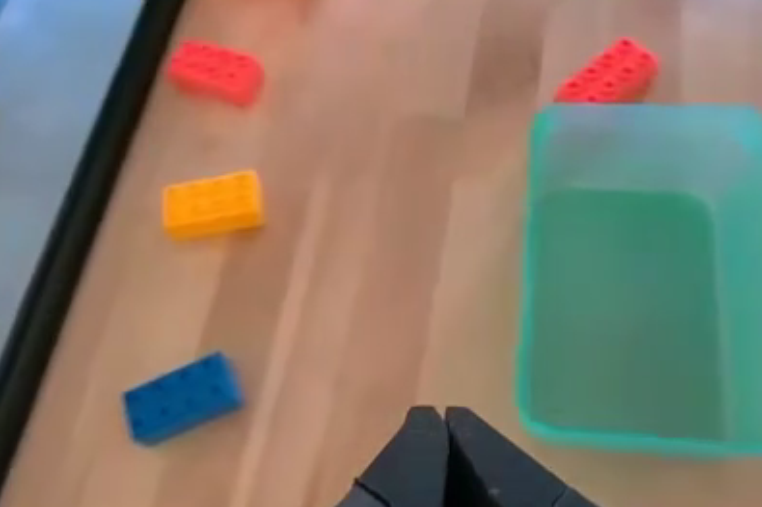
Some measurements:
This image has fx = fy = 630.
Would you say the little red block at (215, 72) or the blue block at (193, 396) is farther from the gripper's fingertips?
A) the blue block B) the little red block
B) the little red block

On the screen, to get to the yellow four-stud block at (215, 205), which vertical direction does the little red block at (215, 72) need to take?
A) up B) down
B) down

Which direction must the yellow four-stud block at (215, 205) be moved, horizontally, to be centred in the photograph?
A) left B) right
B) right

